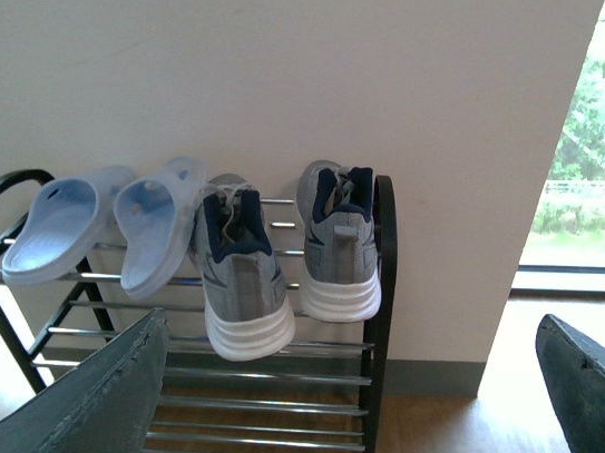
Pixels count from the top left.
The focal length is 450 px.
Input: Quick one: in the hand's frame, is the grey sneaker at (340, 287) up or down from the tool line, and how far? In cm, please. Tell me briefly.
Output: Move the gripper 19.5 centimetres down.
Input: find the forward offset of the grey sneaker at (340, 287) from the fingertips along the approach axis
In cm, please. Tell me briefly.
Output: 26.3 centimetres from the fingertips.
